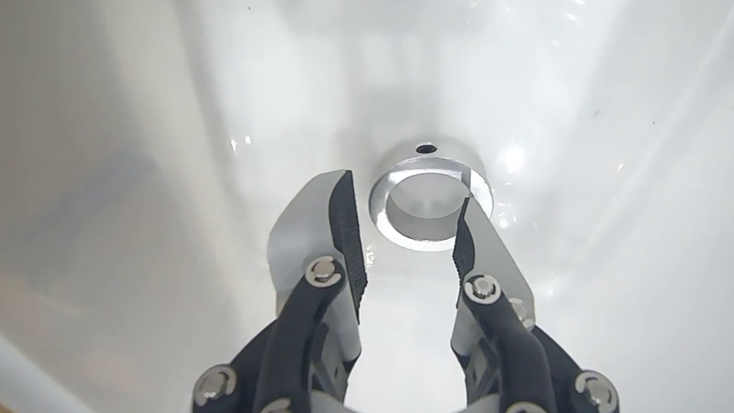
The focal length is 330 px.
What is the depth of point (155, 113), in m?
0.129
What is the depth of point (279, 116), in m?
0.128
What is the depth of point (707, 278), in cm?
17.9
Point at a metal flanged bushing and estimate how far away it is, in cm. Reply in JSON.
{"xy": [423, 186], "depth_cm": 14.6}
